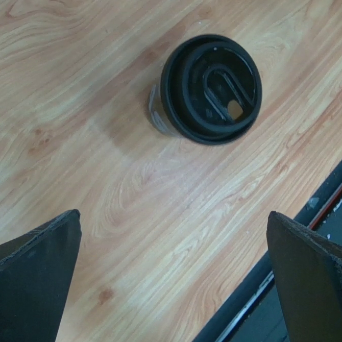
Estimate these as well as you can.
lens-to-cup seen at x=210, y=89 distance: 25.9 cm
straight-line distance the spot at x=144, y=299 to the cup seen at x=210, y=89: 23.2 cm
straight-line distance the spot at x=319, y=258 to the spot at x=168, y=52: 31.4 cm
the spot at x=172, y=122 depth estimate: 26.7 cm
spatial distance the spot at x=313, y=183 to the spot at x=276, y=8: 22.8 cm
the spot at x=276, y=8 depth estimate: 41.2 cm
